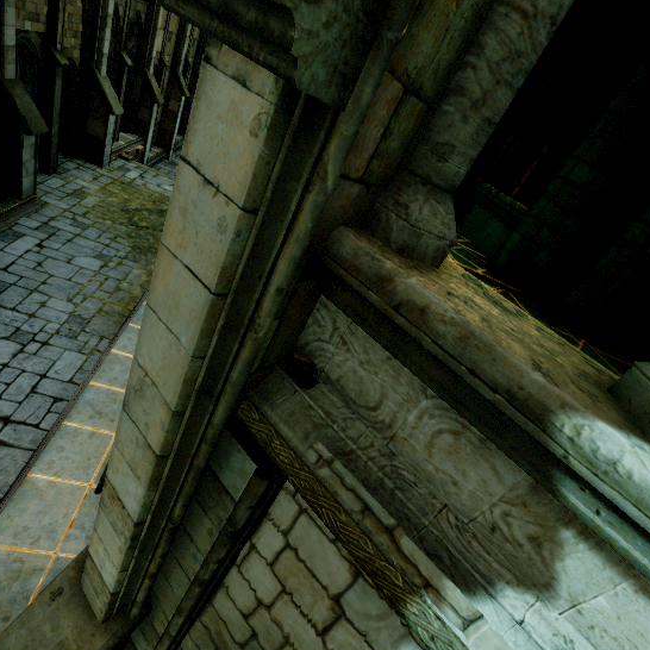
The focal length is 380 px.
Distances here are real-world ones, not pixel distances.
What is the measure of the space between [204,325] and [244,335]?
0.17 meters

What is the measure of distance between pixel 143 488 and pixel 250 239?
1.60m

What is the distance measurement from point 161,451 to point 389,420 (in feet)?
3.80

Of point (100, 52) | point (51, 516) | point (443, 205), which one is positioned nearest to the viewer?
point (443, 205)

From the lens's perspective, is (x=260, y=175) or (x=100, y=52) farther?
(x=100, y=52)

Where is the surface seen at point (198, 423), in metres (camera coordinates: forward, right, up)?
(1.87, -0.62, -0.48)

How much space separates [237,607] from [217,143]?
8.59 feet

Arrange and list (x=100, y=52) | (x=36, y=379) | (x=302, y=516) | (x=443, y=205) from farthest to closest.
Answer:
(x=100, y=52), (x=36, y=379), (x=302, y=516), (x=443, y=205)

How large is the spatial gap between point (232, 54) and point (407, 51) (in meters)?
0.54

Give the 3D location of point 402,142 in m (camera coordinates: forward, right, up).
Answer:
(1.49, 0.30, 0.71)

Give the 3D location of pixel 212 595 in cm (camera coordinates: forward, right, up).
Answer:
(255, -76, -184)

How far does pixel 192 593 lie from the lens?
2509 mm

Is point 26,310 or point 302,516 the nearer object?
point 302,516

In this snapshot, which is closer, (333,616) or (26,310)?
(333,616)

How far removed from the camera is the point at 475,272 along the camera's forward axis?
4763mm

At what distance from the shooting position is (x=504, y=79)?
1.39m

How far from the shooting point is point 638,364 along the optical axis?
1313 mm

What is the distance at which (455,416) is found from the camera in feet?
4.95

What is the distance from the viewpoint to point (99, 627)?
3010mm

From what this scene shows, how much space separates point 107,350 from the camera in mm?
9301

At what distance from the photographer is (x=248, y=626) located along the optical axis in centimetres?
234

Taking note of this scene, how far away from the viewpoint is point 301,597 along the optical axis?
1963mm

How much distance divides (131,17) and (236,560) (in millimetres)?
23310
